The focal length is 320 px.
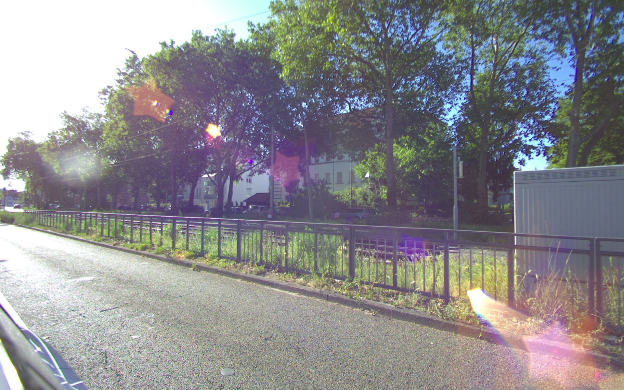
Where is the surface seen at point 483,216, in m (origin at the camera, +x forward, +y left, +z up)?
(22.28, -12.14, -1.50)

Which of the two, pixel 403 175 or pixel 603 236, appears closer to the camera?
pixel 603 236

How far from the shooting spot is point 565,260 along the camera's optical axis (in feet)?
26.9

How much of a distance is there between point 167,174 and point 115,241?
38.3 m

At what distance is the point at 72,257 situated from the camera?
8679 millimetres

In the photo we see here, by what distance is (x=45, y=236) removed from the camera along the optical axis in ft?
49.3

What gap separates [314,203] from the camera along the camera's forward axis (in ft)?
97.7

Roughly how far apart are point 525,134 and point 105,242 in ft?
81.3

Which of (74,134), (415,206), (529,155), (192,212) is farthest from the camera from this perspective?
(74,134)

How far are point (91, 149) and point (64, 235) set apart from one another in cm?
4930

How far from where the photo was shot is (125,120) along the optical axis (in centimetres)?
3101

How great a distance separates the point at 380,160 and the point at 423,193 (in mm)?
6426

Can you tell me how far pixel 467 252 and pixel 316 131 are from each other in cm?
2476

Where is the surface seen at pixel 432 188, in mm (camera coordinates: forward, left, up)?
(36643, -14109, 618)

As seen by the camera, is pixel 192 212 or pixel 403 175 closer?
pixel 403 175

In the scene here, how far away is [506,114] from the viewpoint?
21.7 metres

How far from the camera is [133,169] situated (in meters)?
50.4

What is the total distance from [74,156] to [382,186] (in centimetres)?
5341

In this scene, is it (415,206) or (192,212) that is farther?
(192,212)

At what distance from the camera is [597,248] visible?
10.3 feet

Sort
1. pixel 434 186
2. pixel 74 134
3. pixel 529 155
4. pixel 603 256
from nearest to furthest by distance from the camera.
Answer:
pixel 603 256, pixel 529 155, pixel 434 186, pixel 74 134

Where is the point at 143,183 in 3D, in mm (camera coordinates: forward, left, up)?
(54671, 27553, 1703)

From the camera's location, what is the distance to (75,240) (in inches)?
505
